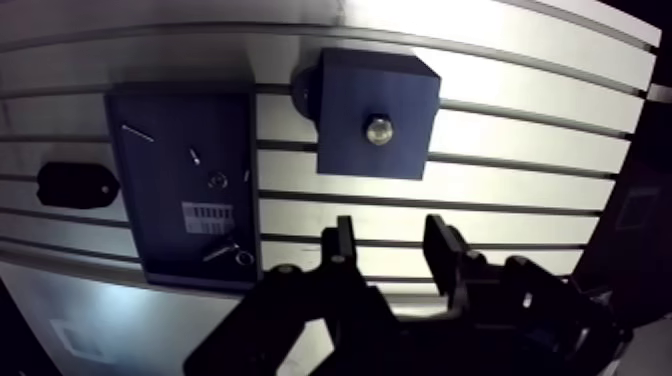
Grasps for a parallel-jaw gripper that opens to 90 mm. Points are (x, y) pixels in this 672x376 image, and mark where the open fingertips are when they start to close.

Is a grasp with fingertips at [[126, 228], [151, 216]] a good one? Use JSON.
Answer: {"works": true}

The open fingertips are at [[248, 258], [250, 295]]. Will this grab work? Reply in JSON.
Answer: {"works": false, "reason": "finger_hits_object"}

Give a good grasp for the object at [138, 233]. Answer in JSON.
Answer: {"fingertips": [[119, 225], [159, 224]]}

